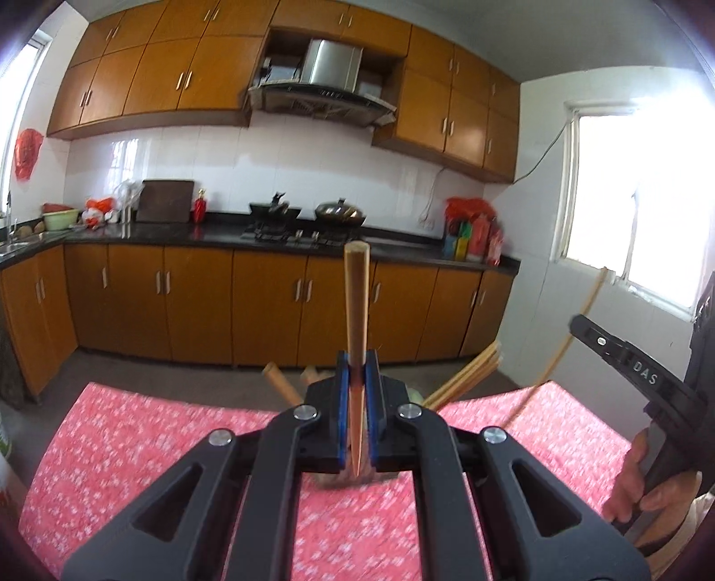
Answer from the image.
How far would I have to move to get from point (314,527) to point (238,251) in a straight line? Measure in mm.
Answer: My estimate is 1221 mm.
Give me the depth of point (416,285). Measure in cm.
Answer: 161.1 cm or so.
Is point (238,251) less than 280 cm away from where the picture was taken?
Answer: Yes.
